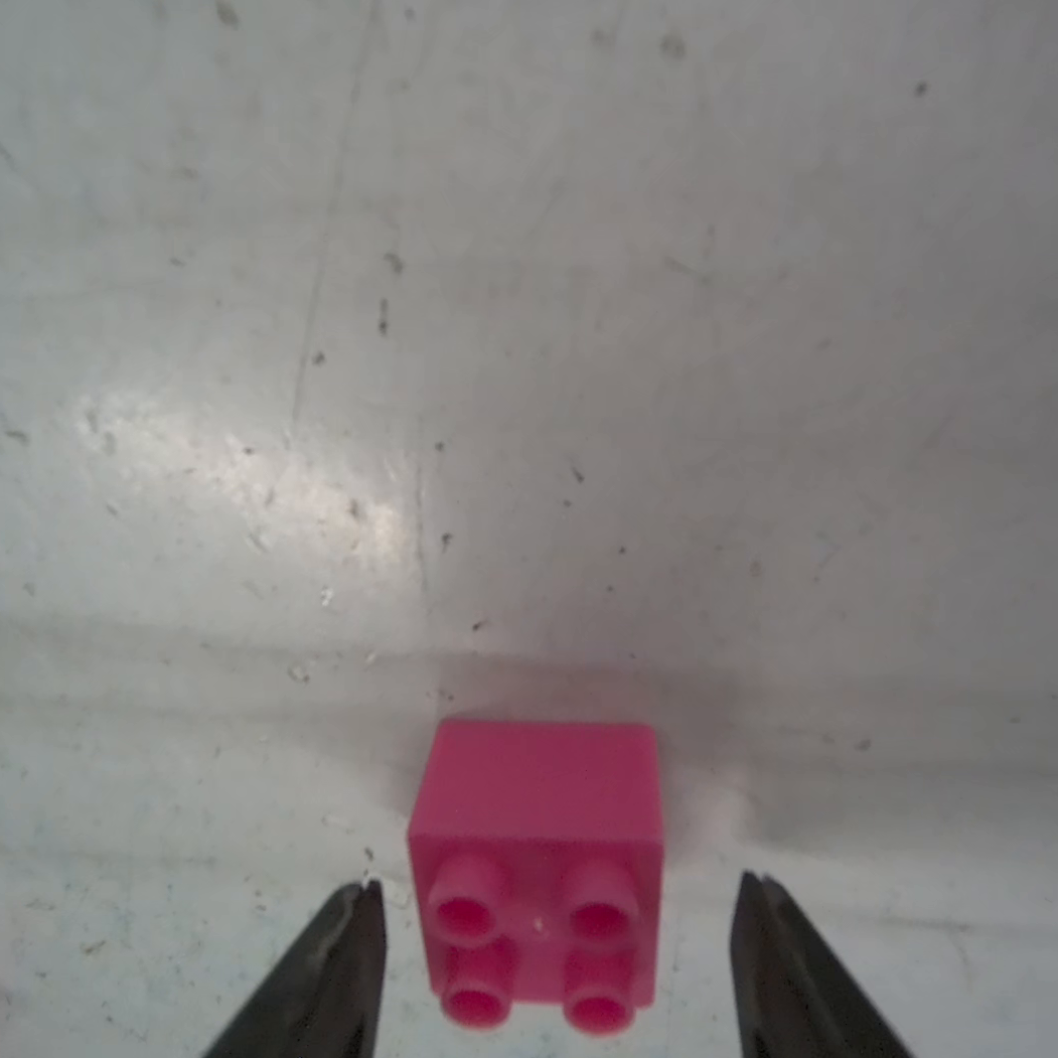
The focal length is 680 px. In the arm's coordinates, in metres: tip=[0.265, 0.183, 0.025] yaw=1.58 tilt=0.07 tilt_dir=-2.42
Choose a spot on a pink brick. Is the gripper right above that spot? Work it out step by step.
Pink brick: pixel (537, 877)
Spot straight below the gripper: (561, 923)
Gap right in the picture ≈ -0.003 m
Gap up in the picture ≈ 0.016 m
Picture right, in the arm's axes = (cos(yaw), sin(yaw)) = (cos(1.58), sin(1.58)) = (-0.009, 1.000)
Picture up, in the arm's axes = (-sin(yaw), cos(yaw)) = (-1.000, -0.009)
Move = gap right · picture right + gap up · picture up = -0.003 · (-0.009, 1.000) + 0.016 · (-1.000, -0.009) = (-0.016, -0.003) m
New position = tip + move = (0.265, 0.183) + (-0.016, -0.003) = (0.249, 0.180) m
Length of the move = √((-0.016)² + (-0.003)²) = 0.016 m
Lined up (within 0.02 m)? 0.016 < 0.02, so yes
